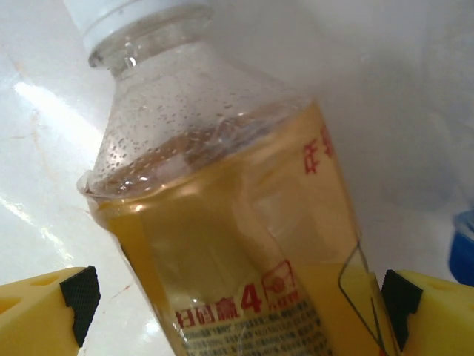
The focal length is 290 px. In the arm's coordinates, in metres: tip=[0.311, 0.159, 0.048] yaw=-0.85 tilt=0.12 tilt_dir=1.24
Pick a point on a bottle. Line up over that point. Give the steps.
Bottle: at (215, 183)
Spot straight below the gripper: (244, 228)
Gap right in the picture: about -0.003 m
Gap up in the picture: about 0.045 m
Picture right, in the arm's axes = (cos(yaw), sin(yaw)) = (cos(-0.85), sin(-0.85)) = (0.660, -0.751)
Picture up, in the arm's axes = (-sin(yaw), cos(yaw)) = (0.751, 0.660)
Move = gap right * picture right + gap up * picture up = -0.003 * (0.660, -0.751) + 0.045 * (0.751, 0.660) = (0.032, 0.032) m
Goal = tip + move = (0.311, 0.159) + (0.032, 0.032) = (0.343, 0.191) m
Length of the move = sqrt(0.032^2 + 0.032^2) = 0.045 m
Lined up before the move (within 0.02 m)? 0.045 >= 0.02, so no
